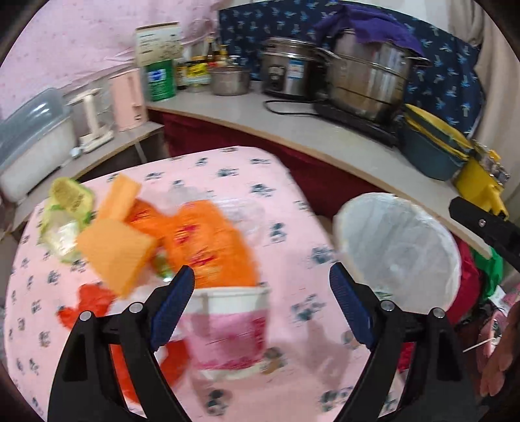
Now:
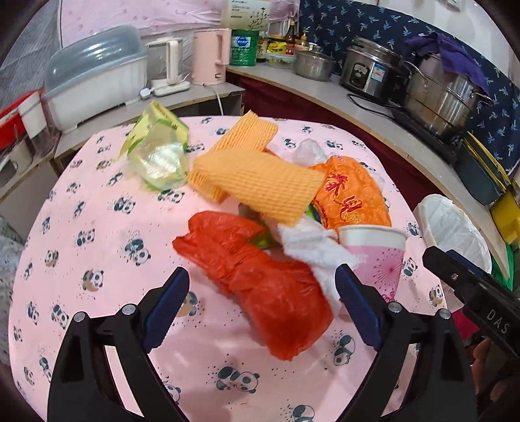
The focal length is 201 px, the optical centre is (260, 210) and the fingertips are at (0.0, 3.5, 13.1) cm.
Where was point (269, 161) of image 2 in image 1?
[117, 232]
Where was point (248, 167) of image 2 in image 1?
[102, 242]
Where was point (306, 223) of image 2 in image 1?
[142, 291]
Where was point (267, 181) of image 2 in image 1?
[110, 256]
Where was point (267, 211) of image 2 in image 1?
[110, 285]
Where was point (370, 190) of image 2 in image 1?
[224, 235]
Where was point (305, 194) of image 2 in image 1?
[133, 266]
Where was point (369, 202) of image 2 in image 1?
[225, 250]
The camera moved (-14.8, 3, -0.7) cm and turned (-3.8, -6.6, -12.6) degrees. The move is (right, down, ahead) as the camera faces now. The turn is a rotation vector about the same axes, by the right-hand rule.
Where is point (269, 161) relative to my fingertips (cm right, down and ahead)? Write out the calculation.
In image 1: (117, 232)
Lens distortion: too large to triangulate
Depth ≈ 20.7 cm
Right of the camera ≈ 1.0 cm
Down from the camera ≈ -5.2 cm
From the fingertips = (right, down, depth) − fingertips = (1.0, -5.2, 20.7) − (0.0, 3.5, 13.1) = (1.0, -8.7, 7.6) cm
Between the fingers? no
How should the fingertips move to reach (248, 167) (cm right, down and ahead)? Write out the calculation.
In image 1: (102, 242)
Lens distortion: too large to triangulate
Depth ≈ 19.6 cm
Right of the camera = (x − centre x) × depth / focal length = (248 − 260) × 19.6 / 201 = -1.2 cm
Down from the camera = (y − centre y) × depth / focal length = (167 − 210) × 19.6 / 201 = -4.2 cm
From the fingertips = (right, down, depth) − fingertips = (-1.2, -4.2, 19.6) − (0.0, 3.5, 13.1) = (-1.2, -7.7, 6.5) cm
Between the fingers? no
